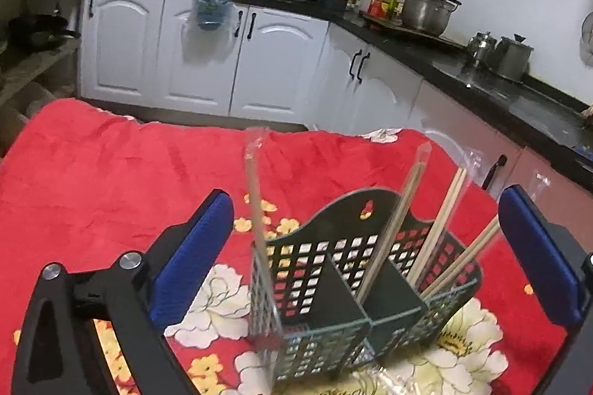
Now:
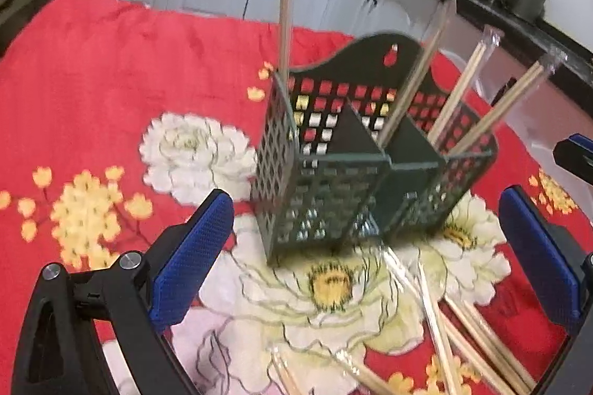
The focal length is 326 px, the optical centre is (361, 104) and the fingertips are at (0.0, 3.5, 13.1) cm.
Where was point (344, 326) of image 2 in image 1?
out of view
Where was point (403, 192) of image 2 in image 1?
[391, 330]
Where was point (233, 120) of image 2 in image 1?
[223, 256]
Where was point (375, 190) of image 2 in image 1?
[363, 335]
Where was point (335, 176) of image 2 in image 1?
[321, 339]
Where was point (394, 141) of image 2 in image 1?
[375, 290]
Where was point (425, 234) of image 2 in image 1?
[420, 347]
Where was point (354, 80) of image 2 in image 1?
[332, 238]
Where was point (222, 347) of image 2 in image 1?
out of view
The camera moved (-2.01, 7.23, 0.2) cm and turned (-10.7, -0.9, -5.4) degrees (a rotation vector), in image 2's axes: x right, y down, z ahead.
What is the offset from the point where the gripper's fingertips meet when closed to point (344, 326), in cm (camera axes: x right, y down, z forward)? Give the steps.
In image 1: out of view, so can't triangulate
Depth ≈ 19.0 cm
Right of the camera ≈ -1.2 cm
Down from the camera ≈ 15.5 cm
From the fingertips = (right, down, depth) - fingertips = (-1.2, 15.5, 19.0) - (0.0, 3.5, 13.1) = (-1.2, 12.0, 5.9) cm
Would the fingertips close on that exact spot? no
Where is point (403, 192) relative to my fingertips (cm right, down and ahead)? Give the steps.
In image 1: (391, 330)
Lens distortion: too large to triangulate
Depth ≈ 24.1 cm
Right of the camera ≈ 3.2 cm
Down from the camera ≈ 6.7 cm
From the fingertips = (right, down, depth) - fingertips = (3.2, 6.7, 24.1) - (0.0, 3.5, 13.1) = (3.2, 3.2, 11.0) cm
Would the fingertips close on that exact spot? no
